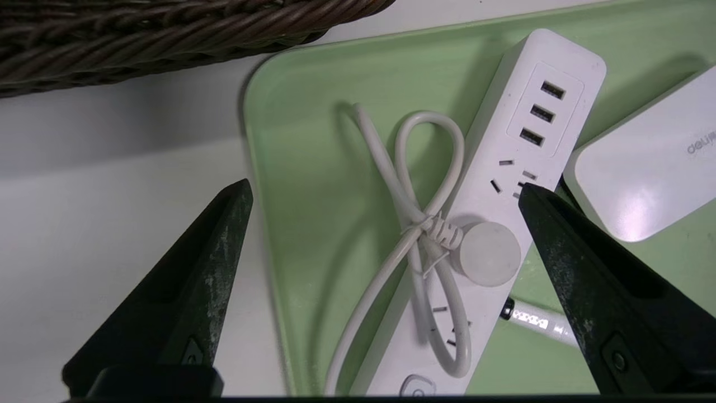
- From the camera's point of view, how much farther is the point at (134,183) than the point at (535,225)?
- 10.3 cm
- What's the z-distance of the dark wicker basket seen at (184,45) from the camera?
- 12.7 cm
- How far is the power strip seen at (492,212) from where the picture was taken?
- 18.8 cm
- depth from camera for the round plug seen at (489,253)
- 17.3 cm
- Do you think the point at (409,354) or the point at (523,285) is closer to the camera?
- The point at (409,354)
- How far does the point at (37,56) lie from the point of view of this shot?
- 12.1 cm
